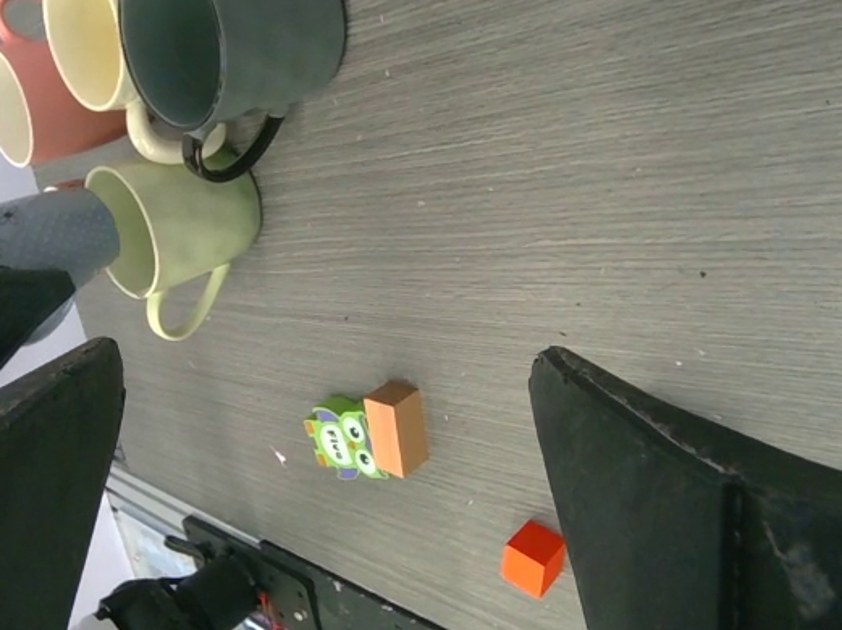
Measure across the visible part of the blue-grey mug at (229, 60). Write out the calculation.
True span ≈ 11.3 cm
Edges: (126, 60), (340, 60)
Span in the image = 340 - 126 = 214 px
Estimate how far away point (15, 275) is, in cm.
34.4
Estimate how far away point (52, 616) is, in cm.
11.2
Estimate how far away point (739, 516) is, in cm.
7.3
